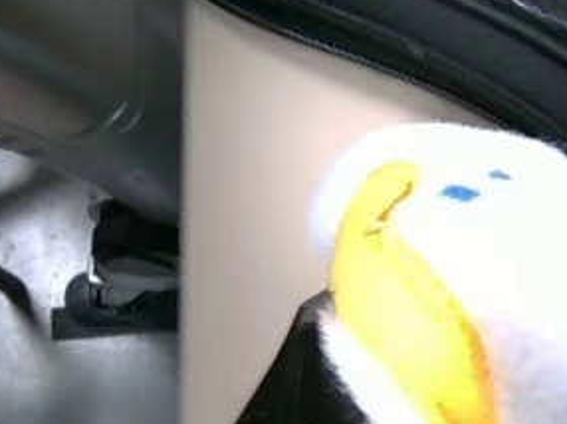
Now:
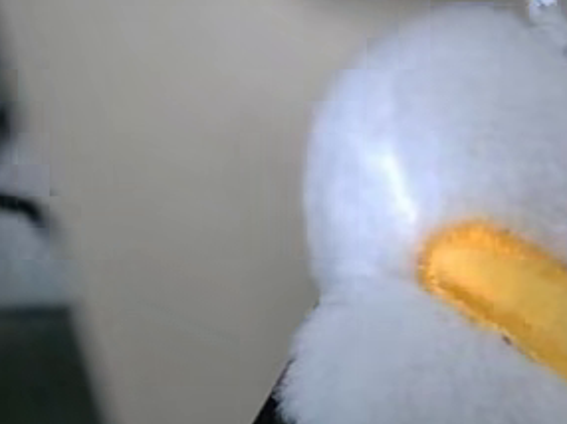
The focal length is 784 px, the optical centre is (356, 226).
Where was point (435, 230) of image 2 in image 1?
moved
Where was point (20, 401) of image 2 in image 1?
out of view
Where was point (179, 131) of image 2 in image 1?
hidden
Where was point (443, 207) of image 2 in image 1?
moved
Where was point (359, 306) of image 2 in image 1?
moved
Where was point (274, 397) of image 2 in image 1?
on the gripper
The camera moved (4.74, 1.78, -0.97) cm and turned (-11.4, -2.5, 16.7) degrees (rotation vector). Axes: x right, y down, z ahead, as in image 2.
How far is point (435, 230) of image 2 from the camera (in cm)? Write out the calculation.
Same point in image 1: it moved, so can't triangulate
Depth: about 6.7 cm
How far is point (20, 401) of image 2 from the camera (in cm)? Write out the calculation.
Same point in image 1: out of view, so can't triangulate
Depth: about 29.0 cm
